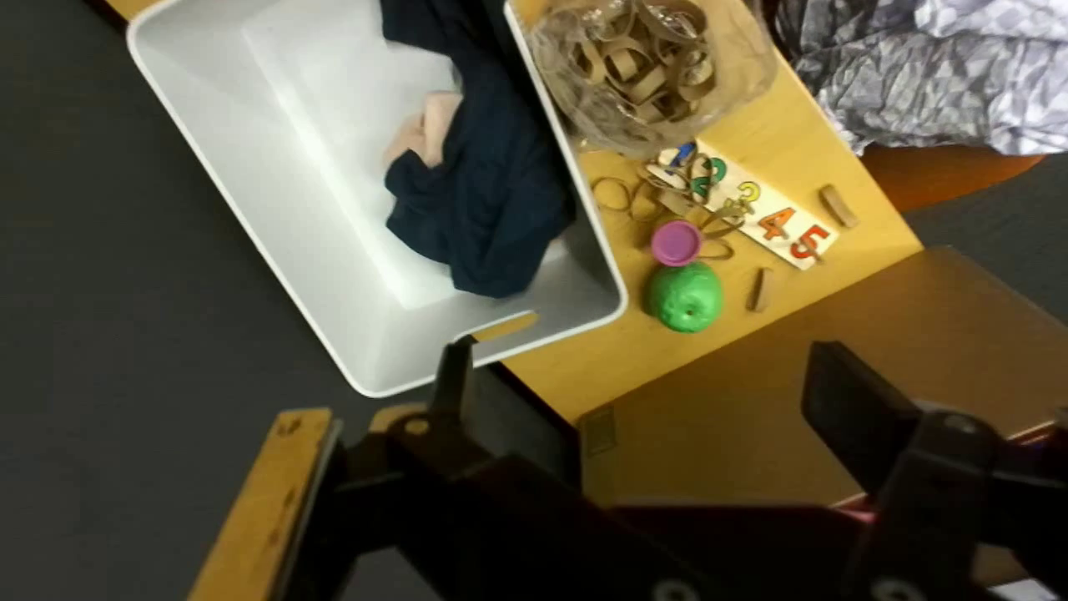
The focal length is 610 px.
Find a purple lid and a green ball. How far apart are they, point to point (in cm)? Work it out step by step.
Purple lid: pixel (677, 242), depth ≈ 63.1 cm
Green ball: pixel (687, 298), depth ≈ 64.1 cm
Offset across the image ≈ 5.9 cm
Depth offset = 64.1 - 63.1 = 1.0 cm
Straight-line distance = √(offset across the image² + depth offset²) = √(5.9² + 1.0²) = 6.0 cm
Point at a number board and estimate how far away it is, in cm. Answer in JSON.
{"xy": [767, 214], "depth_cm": 65.6}
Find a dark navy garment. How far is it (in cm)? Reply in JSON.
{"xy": [501, 193], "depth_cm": 52.9}
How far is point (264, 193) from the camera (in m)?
0.57
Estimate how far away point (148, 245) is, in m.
0.52
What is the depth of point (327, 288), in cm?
61.2
